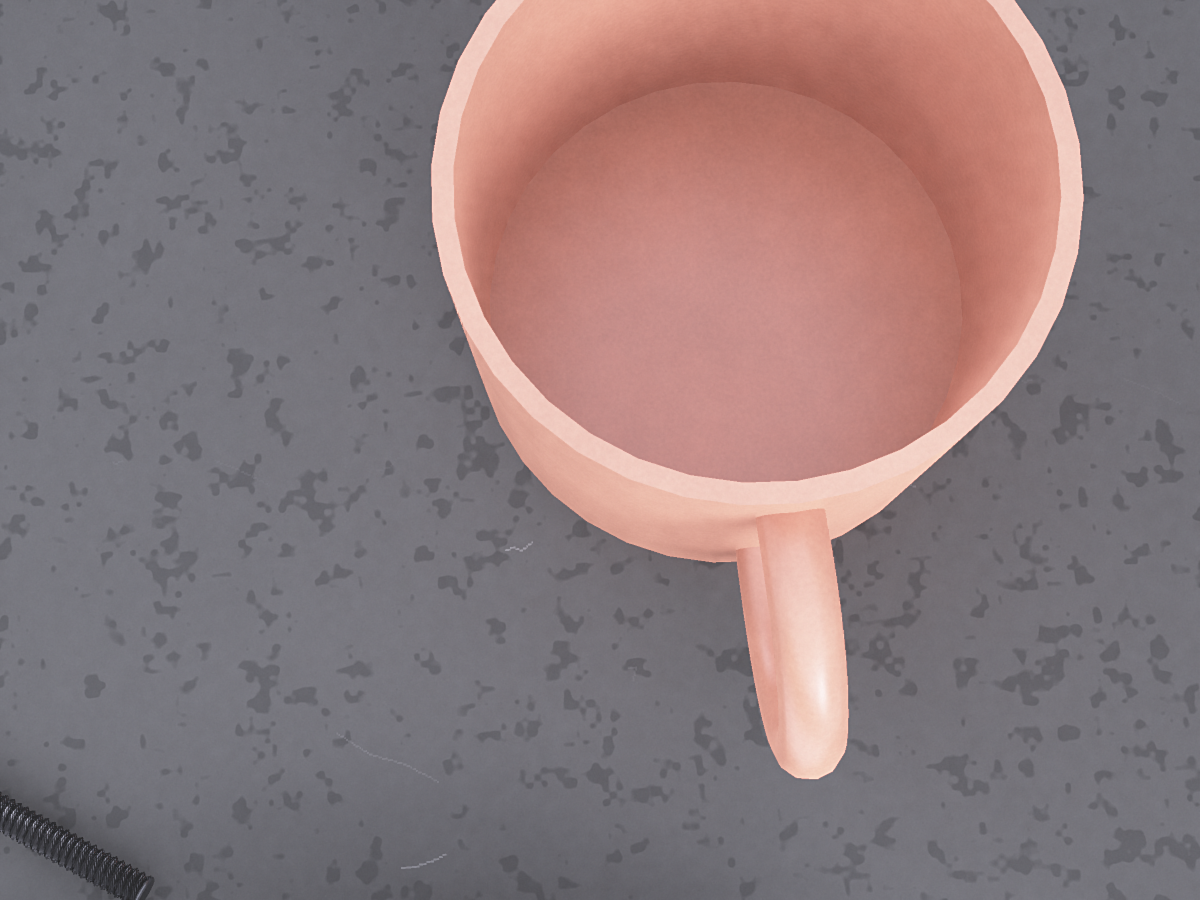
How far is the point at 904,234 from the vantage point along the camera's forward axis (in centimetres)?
32.5

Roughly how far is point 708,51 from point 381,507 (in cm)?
9.6

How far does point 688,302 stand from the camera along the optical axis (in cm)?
32.3

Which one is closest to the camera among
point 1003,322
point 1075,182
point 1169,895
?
point 1075,182

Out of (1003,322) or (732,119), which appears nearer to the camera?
(1003,322)

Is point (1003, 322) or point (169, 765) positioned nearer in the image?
point (1003, 322)

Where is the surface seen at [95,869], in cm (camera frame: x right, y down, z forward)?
(-8.3, 6.9, 30.6)

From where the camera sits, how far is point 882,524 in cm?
32.1

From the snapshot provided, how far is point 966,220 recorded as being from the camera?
0.31m

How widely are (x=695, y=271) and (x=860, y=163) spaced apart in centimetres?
3.5

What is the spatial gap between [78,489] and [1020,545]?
164 millimetres

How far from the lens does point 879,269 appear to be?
0.32 meters

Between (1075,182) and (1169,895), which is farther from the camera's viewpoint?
(1169,895)

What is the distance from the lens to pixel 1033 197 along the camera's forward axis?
0.27 m

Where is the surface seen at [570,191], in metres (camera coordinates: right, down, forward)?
(-0.005, -0.046, 0.327)

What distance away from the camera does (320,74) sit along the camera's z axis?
335 millimetres

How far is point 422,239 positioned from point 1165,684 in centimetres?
15.0

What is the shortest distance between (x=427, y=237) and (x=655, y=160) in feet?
0.14

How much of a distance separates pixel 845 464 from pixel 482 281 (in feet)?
0.23

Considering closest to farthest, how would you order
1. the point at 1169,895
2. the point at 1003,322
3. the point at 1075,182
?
the point at 1075,182, the point at 1003,322, the point at 1169,895

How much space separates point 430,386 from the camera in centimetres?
32.5

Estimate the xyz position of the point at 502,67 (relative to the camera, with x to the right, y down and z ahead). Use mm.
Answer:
(-14, -55, 267)

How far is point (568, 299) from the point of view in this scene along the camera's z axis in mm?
324
